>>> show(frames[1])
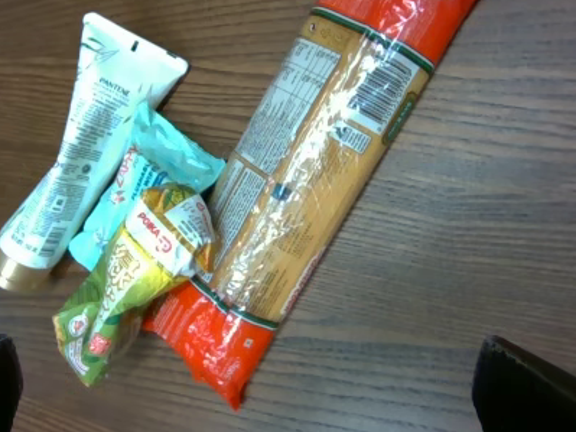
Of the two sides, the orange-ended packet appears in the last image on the right.
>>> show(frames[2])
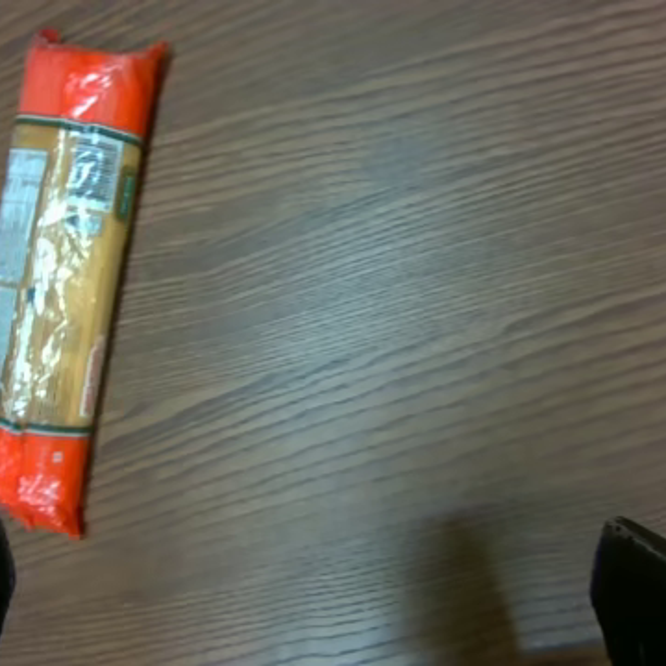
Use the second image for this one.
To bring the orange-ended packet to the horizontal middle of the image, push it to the right.
